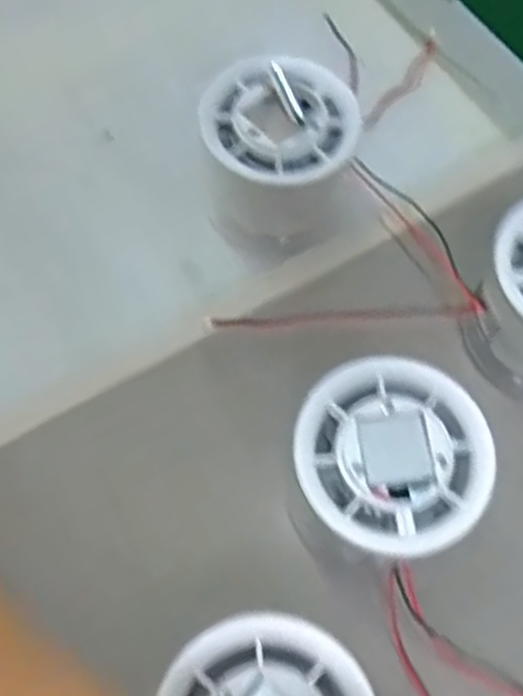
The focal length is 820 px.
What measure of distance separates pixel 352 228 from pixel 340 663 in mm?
174

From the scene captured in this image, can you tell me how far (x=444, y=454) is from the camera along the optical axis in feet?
0.79

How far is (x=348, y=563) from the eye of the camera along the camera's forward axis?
271 millimetres

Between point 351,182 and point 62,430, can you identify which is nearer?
point 62,430

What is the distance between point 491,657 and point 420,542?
59 mm

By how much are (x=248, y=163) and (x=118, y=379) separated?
91mm

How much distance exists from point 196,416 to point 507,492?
112mm

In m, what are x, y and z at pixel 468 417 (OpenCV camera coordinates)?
(0.062, 0.021, 0.244)

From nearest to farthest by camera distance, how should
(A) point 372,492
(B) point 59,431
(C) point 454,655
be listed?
(A) point 372,492, (C) point 454,655, (B) point 59,431

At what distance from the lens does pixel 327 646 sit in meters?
0.22

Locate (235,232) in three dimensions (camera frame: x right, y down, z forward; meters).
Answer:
(-0.010, -0.047, 0.327)

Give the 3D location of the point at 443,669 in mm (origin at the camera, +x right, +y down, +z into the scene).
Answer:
(56, 99, 256)

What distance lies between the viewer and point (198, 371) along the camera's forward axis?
0.30 m

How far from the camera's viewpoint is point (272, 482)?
0.923 feet

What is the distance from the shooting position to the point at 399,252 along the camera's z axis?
330 millimetres

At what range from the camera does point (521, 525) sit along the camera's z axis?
28.3 centimetres

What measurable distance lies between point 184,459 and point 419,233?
13.4cm

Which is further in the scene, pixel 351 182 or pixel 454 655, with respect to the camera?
pixel 351 182

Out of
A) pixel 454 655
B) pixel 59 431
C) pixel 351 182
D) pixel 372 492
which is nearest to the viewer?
pixel 372 492

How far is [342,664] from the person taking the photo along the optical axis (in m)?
0.22

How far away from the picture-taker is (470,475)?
0.24 meters

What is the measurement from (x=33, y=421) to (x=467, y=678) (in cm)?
16.8

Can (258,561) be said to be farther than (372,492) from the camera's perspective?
Yes
